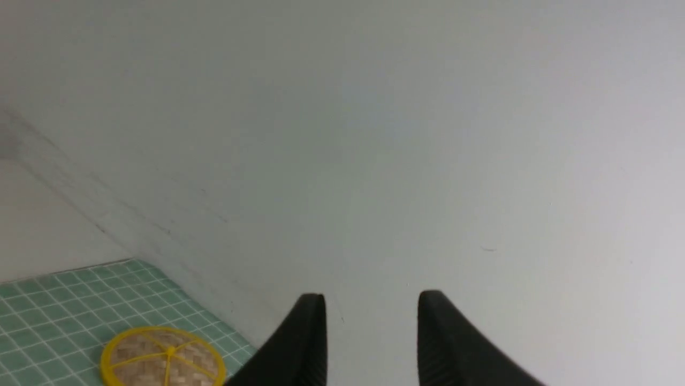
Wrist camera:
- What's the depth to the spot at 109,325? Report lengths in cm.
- Approx. 97.2cm.
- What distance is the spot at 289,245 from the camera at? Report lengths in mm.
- Approx. 1011mm.
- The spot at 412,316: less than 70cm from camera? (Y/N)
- N.
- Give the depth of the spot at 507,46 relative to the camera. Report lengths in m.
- Approx. 0.744m.
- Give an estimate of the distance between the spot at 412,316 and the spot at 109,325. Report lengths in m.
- Approx. 0.602m.
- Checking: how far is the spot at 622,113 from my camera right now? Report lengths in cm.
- Approx. 67.9cm.
